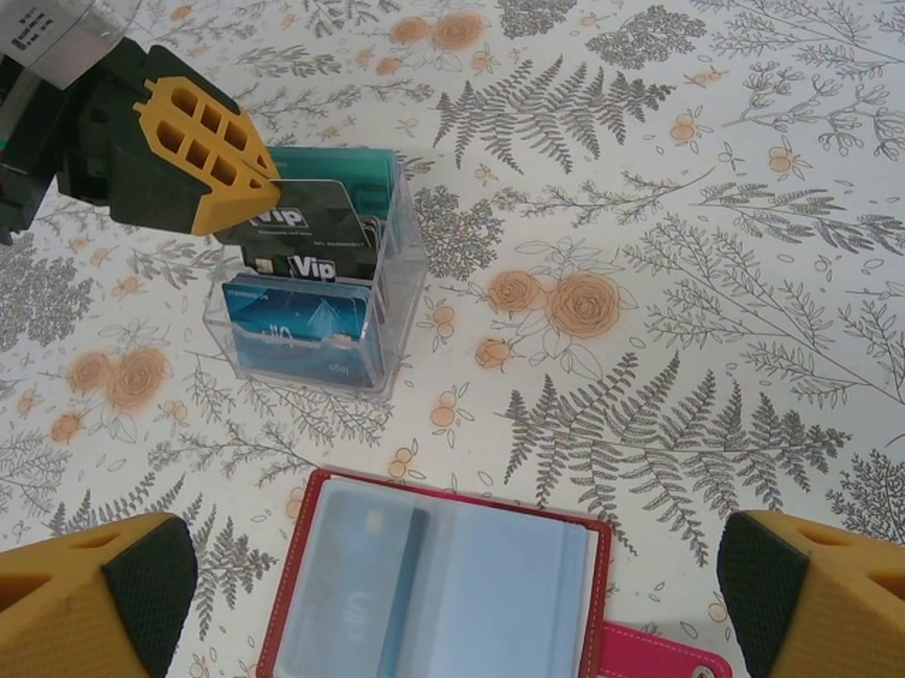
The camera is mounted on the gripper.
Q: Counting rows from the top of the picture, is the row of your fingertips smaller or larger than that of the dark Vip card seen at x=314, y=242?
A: larger
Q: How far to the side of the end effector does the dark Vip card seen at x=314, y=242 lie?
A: left 7.6 cm
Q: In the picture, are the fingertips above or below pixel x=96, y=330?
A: below
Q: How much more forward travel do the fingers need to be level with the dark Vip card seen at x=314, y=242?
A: around 22.6 cm
